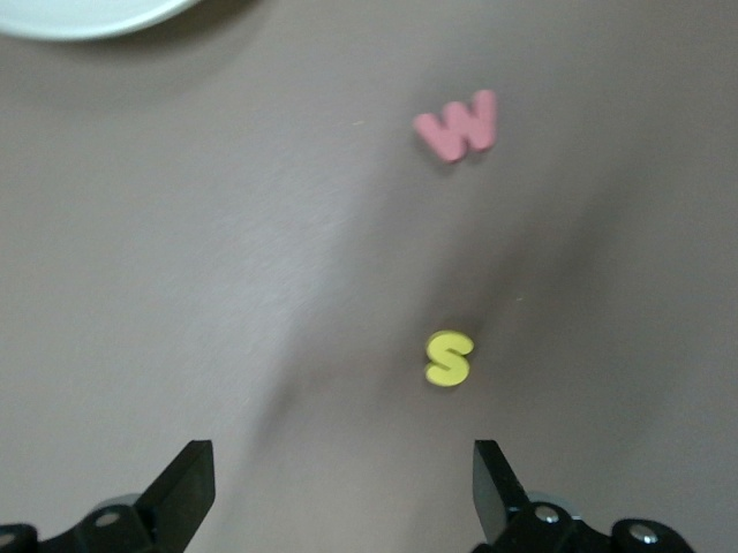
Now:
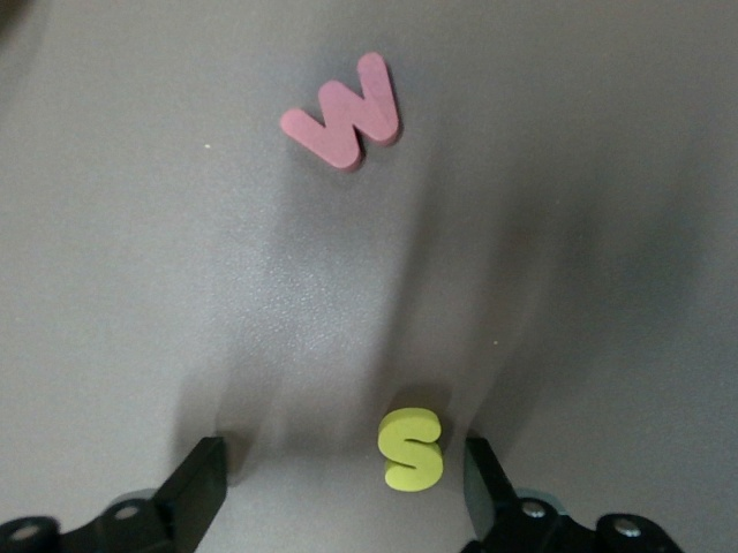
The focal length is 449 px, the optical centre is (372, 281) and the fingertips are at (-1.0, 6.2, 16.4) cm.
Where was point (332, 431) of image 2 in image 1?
[389, 343]
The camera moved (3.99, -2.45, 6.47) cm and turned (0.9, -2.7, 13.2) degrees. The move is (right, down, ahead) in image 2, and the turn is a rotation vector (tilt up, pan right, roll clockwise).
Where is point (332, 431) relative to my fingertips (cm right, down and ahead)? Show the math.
Match in image 1: (389, 343)
Lens distortion: small
Corrected for the turn = (389, 343) rotated by (-0.9, 2.7, -13.2) degrees = (425, 342)
Shift in x = 425 − 332 = 93 px
Pixels from centre = 425 − 372 = 53 px
Depth = (focal length × move right − pixels from centre × move ahead) / shift = (449 × 3.99 − 53 × 6.47) / 93 = (1791.51 − 342.91) / 93 = 1448.6 / 93 = 15.6 cm
Right of the camera = (x − centre x) × depth / focal length = (332 − 372) × 15.6 / 449 = -1.4 cm
Down from the camera = (y − centre y) × depth / focal length = (431 − 281) × 15.6 / 449 = 5.2 cm
From the fingertips = (right, down, depth) − fingertips = (-1.4, 5.2, 15.6) − (-1.0, 6.2, 16.4) = (-0.4, -1.0, -0.8) cm
If I closed now, would that point be between the fingertips? maybe
